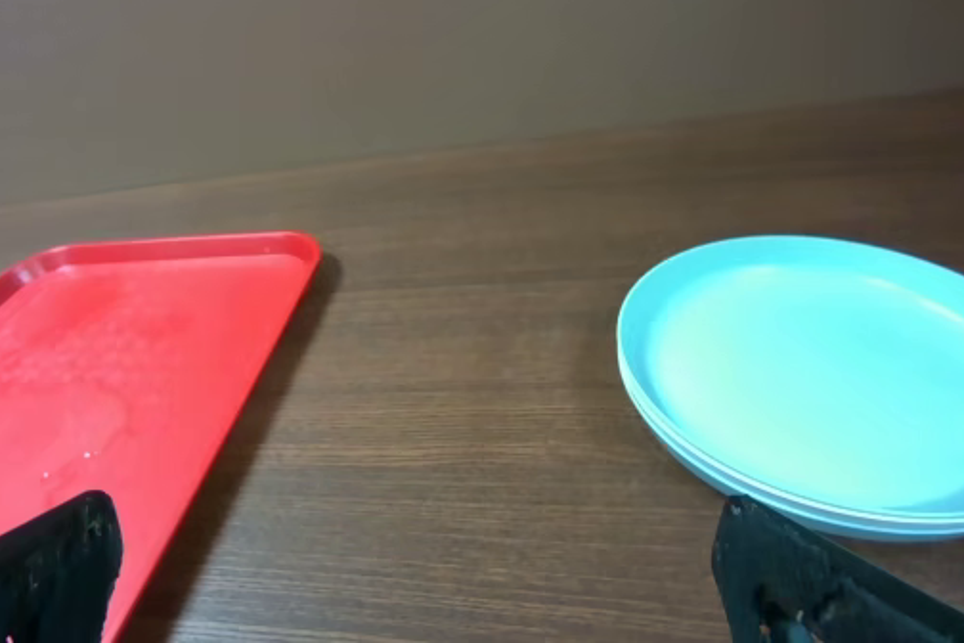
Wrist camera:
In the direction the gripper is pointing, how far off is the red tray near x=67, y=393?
About 264 millimetres
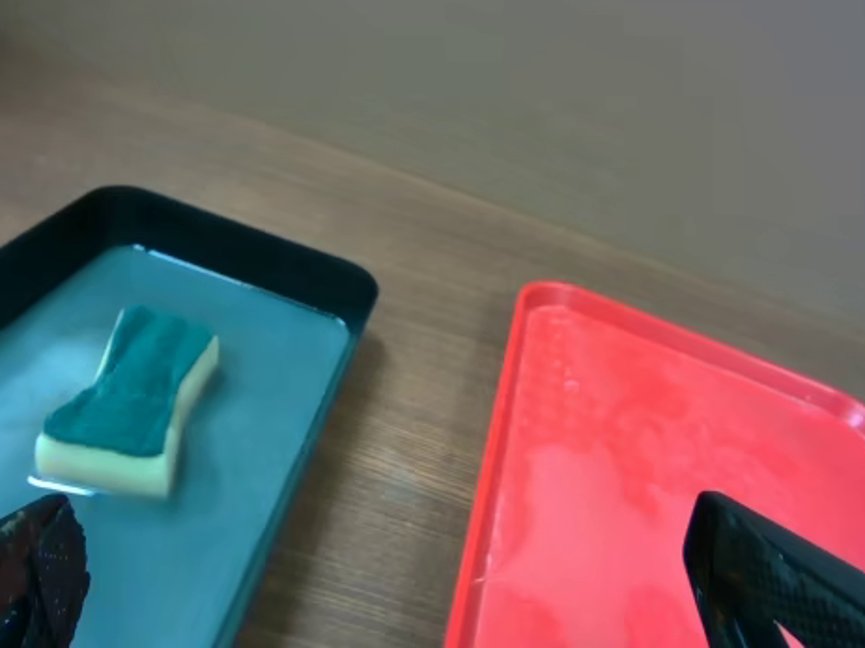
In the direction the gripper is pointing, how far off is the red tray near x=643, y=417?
About 256 millimetres
